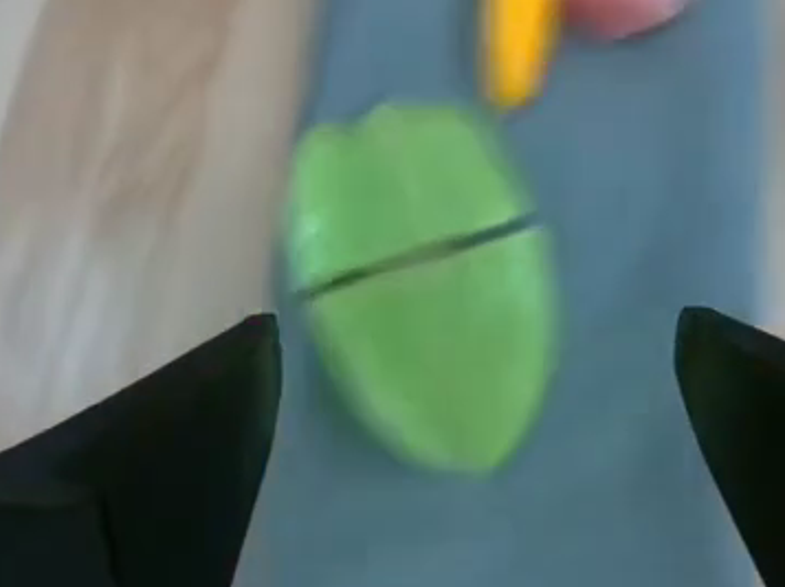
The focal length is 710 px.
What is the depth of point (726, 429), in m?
0.092
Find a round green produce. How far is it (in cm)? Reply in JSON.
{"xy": [414, 236], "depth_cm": 14.0}
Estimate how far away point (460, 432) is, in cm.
13.4
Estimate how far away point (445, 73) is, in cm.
17.9
